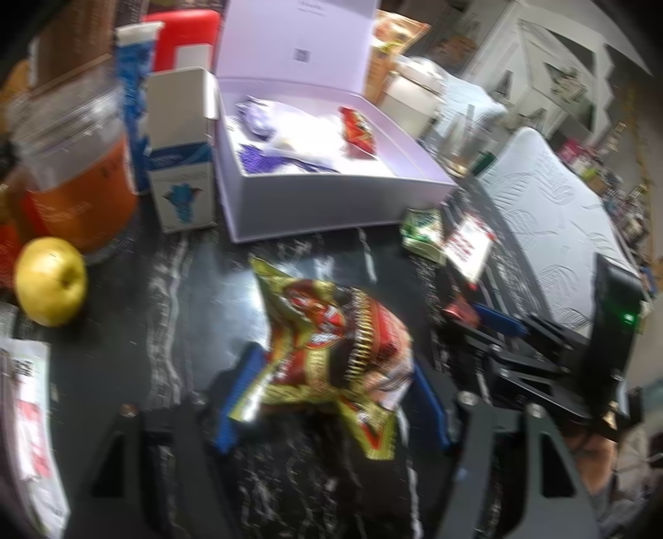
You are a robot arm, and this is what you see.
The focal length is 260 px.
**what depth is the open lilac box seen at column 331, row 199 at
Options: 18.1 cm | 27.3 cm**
18.1 cm

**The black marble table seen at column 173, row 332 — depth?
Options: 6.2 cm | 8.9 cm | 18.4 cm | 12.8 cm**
12.8 cm

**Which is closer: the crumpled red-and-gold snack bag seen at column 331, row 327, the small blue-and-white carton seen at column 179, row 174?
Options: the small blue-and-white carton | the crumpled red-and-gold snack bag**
the crumpled red-and-gold snack bag

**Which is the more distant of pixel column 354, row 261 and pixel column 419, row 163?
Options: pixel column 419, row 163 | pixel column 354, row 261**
pixel column 419, row 163

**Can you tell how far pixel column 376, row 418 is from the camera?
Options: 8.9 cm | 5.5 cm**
8.9 cm

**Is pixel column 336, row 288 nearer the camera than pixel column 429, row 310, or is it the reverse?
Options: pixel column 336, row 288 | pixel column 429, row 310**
pixel column 336, row 288

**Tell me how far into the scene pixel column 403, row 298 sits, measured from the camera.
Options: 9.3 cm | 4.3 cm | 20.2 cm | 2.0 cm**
20.2 cm

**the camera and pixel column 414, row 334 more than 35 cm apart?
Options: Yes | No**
No

